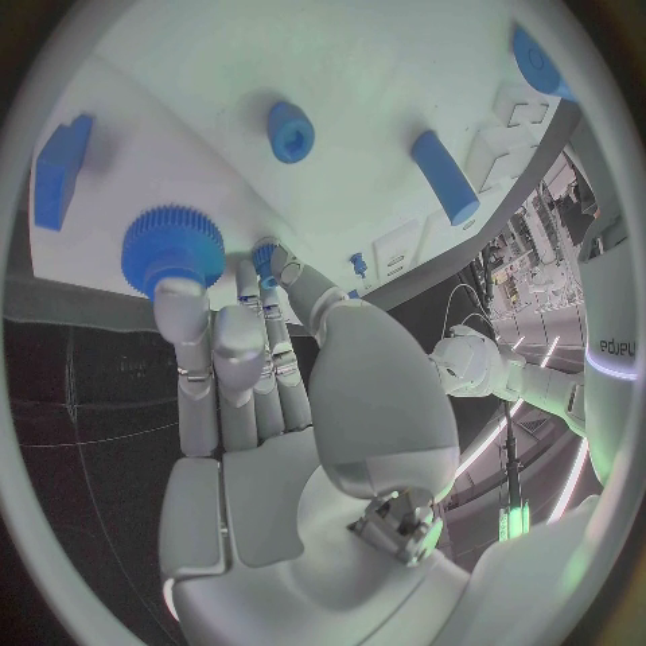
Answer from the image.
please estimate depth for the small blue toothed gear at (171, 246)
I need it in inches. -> 2.8 in
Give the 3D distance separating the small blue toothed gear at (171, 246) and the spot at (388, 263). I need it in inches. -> 8.6 in
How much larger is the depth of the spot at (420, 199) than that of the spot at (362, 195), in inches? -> 1.3 in
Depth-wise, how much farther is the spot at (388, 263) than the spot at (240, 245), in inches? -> 4.1 in
